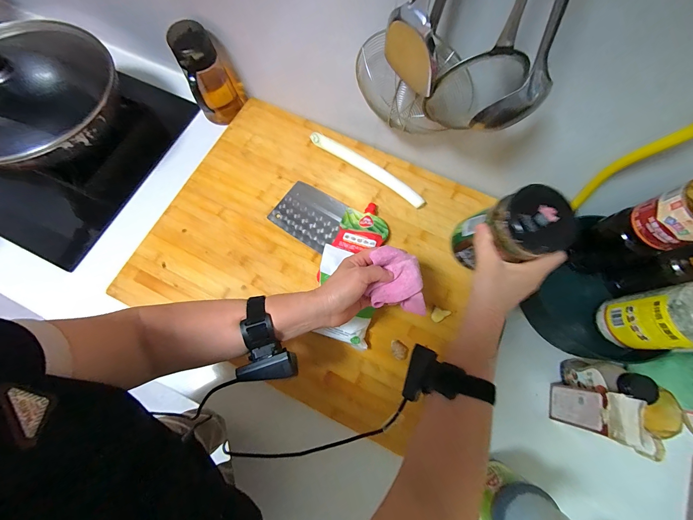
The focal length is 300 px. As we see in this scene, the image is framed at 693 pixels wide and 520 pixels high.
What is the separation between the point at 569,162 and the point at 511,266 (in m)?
0.242

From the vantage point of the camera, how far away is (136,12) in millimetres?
800

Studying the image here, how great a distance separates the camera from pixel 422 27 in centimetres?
33.3

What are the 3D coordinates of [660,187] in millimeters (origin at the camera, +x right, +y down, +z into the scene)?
(454, -104, 428)

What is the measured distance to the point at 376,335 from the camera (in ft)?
1.733

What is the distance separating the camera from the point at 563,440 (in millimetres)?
491

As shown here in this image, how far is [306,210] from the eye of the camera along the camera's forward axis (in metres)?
0.591

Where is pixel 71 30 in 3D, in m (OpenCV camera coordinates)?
(-0.533, -0.446, 0.573)

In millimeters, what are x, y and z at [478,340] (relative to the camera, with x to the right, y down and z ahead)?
(161, 98, 360)

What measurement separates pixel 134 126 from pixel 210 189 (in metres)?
0.234

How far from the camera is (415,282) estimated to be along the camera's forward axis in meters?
0.399

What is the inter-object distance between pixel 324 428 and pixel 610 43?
2.087 ft

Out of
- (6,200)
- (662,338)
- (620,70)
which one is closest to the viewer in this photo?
(620,70)

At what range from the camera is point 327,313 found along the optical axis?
1.203ft

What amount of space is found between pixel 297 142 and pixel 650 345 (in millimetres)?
710

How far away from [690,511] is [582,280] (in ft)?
1.256

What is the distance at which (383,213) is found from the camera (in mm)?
595

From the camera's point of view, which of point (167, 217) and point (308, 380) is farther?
point (167, 217)

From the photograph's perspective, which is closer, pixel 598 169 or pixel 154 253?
pixel 598 169

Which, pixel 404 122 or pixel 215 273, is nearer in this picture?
pixel 404 122

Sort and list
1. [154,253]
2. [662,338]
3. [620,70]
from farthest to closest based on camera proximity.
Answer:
[154,253] → [662,338] → [620,70]

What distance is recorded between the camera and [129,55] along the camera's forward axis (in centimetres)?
72.8

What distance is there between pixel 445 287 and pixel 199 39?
65.8 cm
